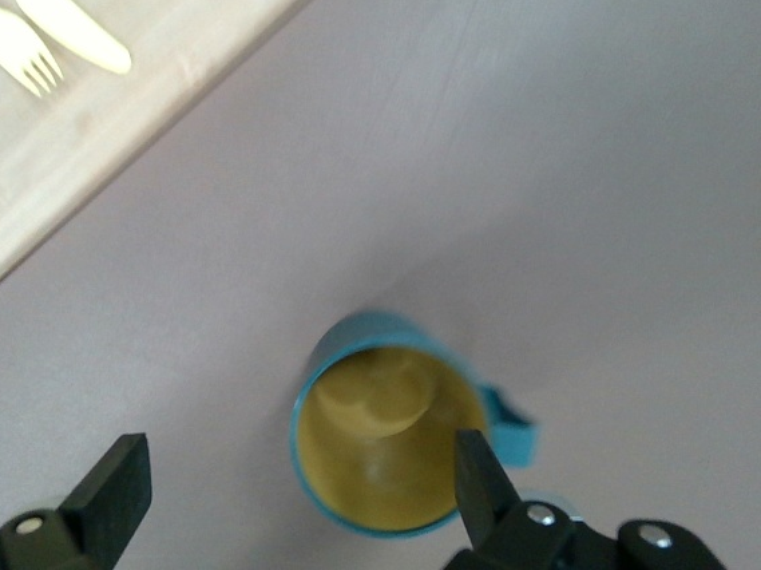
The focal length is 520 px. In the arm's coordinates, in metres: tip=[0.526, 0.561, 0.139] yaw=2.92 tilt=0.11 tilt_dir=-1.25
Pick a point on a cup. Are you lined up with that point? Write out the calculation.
Cup: pixel (384, 402)
Where the gripper would land: (322, 371)
Gap right in the image ≈ 0.031 m
Gap up in the image ≈ -0.029 m
Image right, in the arm's axes = (cos(yaw), sin(yaw)) = (cos(2.92), sin(2.92)) = (-0.976, 0.220)
Image up, in the arm's axes = (-sin(yaw), cos(yaw)) = (-0.220, -0.976)
Move = gap right × image right + gap up × image up = 0.031 × (-0.976, 0.220) + (-0.029) × (-0.220, -0.976) = (-0.024, 0.035) m
New position = tip + move = (0.526, 0.561) + (-0.024, 0.035) = (0.502, 0.596) m
Distance to move = √((-0.024)² + 0.035²) = 0.042 m
Lined up (within 0.02 m)? 0.042 ≥ 0.02, so no
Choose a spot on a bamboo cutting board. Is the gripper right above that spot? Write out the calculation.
Bamboo cutting board: pixel (2, 161)
Where the gripper would land: (322, 371)
Gap right in the image ≈ -0.177 m
Gap up in the image ≈ 0.110 m
Image right, in the arm's axes = (cos(yaw), sin(yaw)) = (cos(2.92), sin(2.92)) = (-0.976, 0.220)
Image up, in the arm's axes = (-sin(yaw), cos(yaw)) = (-0.220, -0.976)
Move = gap right × image right + gap up × image up = -0.177 × (-0.976, 0.220) + 0.110 × (-0.220, -0.976) = (0.149, -0.146) m
New position = tip + move = (0.526, 0.561) + (0.149, -0.146) = (0.675, 0.415) m
Distance to move = √(0.149² + (-0.146)²) = 0.209 m
Lined up (within 0.02 m)? 0.209 ≥ 0.02, so no
